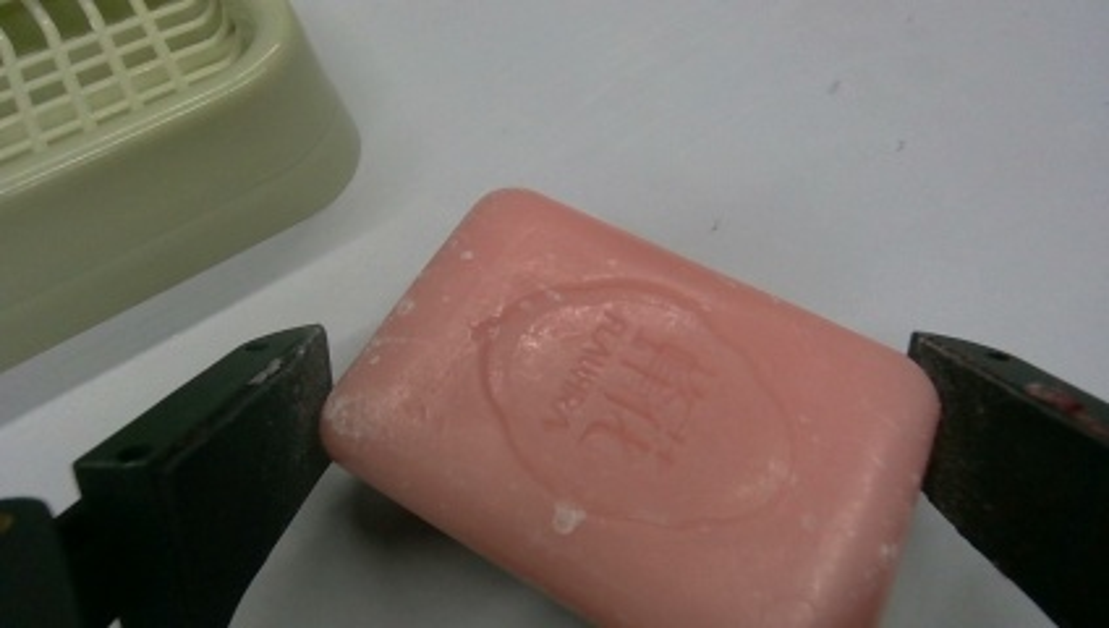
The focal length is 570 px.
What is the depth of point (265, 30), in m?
0.105
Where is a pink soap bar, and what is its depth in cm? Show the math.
Position in the image: (657, 438)
Edge pixels: (381, 327), (899, 553)
Span in the image = √((899 - 381)² + (553 - 327)²) = 565 px
True span ≈ 6.8 cm
Distance from the camera = focal length · true span / span in the image = 570 · 6.8 / 565 = 6.9 cm
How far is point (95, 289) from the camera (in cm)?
10.8
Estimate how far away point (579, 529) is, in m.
0.069
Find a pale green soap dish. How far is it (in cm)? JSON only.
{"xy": [179, 137], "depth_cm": 9.8}
